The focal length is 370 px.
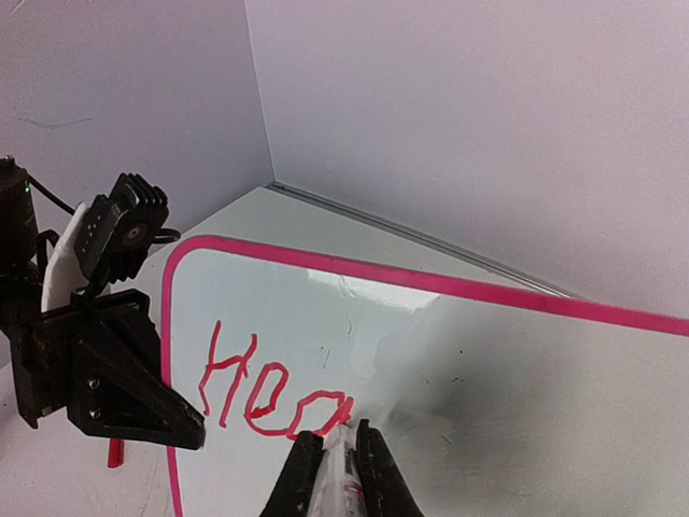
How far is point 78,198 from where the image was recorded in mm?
465

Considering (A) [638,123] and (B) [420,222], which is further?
(B) [420,222]

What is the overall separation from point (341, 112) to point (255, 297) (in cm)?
49.6

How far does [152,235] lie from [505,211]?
452mm

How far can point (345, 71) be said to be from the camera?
0.522 m

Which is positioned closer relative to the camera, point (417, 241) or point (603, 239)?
point (603, 239)

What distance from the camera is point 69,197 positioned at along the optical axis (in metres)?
0.452

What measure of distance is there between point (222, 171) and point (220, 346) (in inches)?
22.99

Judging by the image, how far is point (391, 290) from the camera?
0.431ft

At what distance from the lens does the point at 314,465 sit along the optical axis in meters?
0.078

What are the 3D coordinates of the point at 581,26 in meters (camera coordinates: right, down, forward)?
(0.261, -0.247, 0.280)

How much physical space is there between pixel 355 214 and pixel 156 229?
49.7 cm

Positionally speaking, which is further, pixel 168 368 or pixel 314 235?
pixel 314 235

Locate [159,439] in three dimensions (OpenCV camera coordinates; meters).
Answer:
(-0.091, 0.093, 0.160)

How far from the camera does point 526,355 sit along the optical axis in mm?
116

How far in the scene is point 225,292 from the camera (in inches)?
5.97

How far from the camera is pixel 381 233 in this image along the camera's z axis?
57.9 centimetres
